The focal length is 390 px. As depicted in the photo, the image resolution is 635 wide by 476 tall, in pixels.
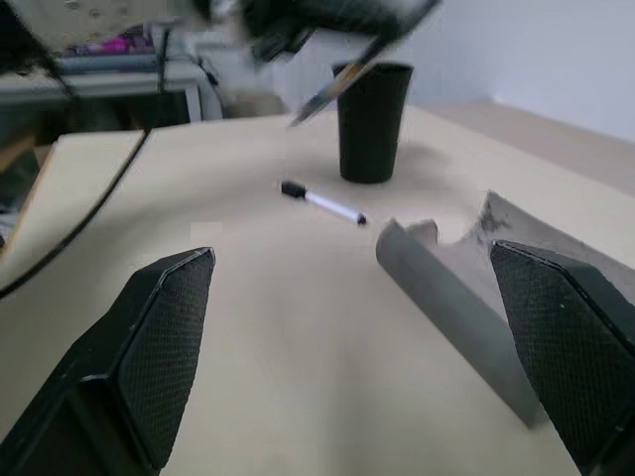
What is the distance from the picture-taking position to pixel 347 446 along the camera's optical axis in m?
0.18

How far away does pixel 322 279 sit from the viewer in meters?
0.28

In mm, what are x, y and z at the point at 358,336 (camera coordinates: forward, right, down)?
(238, 27, 61)

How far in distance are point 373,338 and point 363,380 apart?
0.106 ft

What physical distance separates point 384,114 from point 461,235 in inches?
5.49

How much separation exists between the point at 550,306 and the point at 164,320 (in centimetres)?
7.3

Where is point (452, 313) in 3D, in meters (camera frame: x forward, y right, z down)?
(0.234, 0.083, 0.047)

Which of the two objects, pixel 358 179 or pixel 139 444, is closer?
pixel 139 444

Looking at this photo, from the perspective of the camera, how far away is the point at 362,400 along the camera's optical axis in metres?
0.20

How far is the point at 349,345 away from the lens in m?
0.23

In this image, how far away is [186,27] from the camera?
10.44 inches

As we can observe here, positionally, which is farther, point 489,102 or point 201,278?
point 489,102

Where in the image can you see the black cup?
[370,124]

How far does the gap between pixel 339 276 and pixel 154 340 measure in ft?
0.75

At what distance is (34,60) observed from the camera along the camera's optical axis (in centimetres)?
23.9

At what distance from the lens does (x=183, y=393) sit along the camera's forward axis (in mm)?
78

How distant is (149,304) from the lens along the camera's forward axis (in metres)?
0.07
